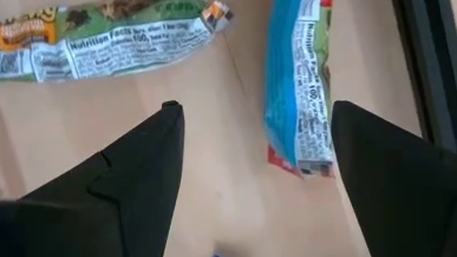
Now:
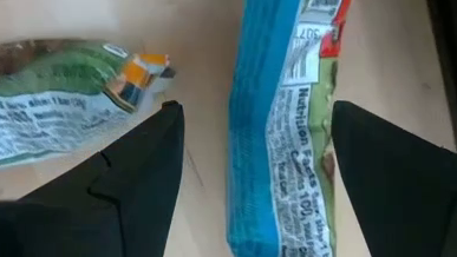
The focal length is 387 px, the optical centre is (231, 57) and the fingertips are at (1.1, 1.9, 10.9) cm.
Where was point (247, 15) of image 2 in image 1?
out of view
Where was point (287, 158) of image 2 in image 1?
[302, 63]
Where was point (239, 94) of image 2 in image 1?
[273, 25]
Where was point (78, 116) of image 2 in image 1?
[180, 34]
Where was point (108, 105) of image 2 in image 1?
[200, 25]
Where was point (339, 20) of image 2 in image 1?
out of view
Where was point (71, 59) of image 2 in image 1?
out of view
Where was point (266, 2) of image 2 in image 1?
out of view
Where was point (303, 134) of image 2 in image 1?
[310, 52]
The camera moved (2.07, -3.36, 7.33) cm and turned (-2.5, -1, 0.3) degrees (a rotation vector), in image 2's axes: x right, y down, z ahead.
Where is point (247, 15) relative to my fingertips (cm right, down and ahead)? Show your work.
Match in image 1: out of view, so can't triangulate
Estimated depth ≈ 10.6 cm
Right of the camera = (x - centre x) × depth / focal length = (247 - 231) × 10.6 / 387 = 0.4 cm
Down from the camera = (y - centre y) × depth / focal length = (15 - 57) × 10.6 / 387 = -1.2 cm
Offset = (right, down, depth) - fingertips = (0.4, -1.2, 10.6) - (1.1, 1.9, 10.9) = (-0.7, -3.1, -0.3) cm
Is that point where the fingertips would close? no
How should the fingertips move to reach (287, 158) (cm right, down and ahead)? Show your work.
Match in image 1: (302, 63)
Lens distortion: small
Without the rotation = (302, 63) rotated by (2.5, 1, -0.3) degrees = (309, 46)
Disparity in y = 46 - 158 = -112 px
Pixels from centre = 46 - 57 = -11 px
Depth = (focal length × move down - pixels from centre × move ahead) / disparity = (387 × (-3.36) - (-11) × 7.33) / (-112) = (-1300.32 - (-80.63)) / (-112) = -1219.69 / (-112) = 10.9 cm
Right of the camera = (x - centre x) × depth / focal length = (287 - 231) × 10.9 / 387 = 1.6 cm
Down from the camera = (y - centre y) × depth / focal length = (158 - 57) × 10.9 / 387 = 2.8 cm
Offset = (right, down, depth) - fingertips = (1.6, 2.8, 10.9) - (1.1, 1.9, 10.9) = (0.5, 0.9, 0.0) cm
Is that point where the fingertips would close? yes
